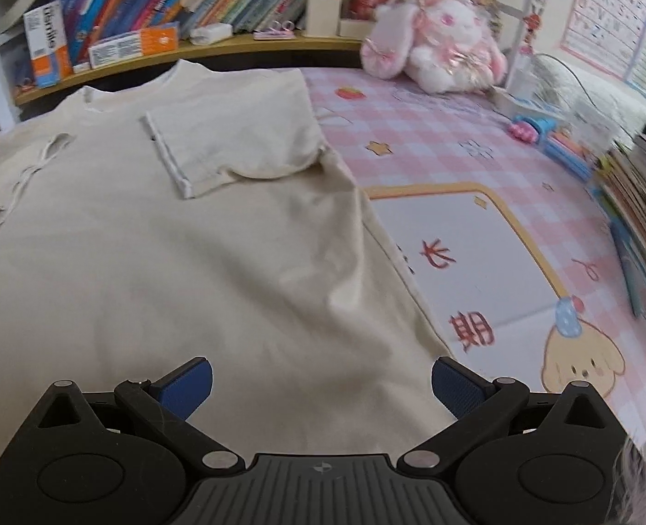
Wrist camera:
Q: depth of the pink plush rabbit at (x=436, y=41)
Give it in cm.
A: Somewhere near 39.4 centimeters.
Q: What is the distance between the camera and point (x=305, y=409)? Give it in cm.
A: Roughly 16.3 centimeters.
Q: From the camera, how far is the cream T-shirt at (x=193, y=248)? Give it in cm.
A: The cream T-shirt at (x=193, y=248) sits about 22.1 centimeters away.
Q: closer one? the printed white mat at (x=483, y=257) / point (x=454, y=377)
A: Looks like point (x=454, y=377).
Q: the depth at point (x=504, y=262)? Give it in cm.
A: It's 24.3 centimeters away.
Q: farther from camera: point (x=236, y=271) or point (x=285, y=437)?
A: Point (x=236, y=271) is farther.
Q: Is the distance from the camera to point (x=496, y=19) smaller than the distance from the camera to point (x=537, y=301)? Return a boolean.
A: false
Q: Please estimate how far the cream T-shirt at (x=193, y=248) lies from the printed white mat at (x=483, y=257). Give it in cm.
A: Around 21.1 centimeters.
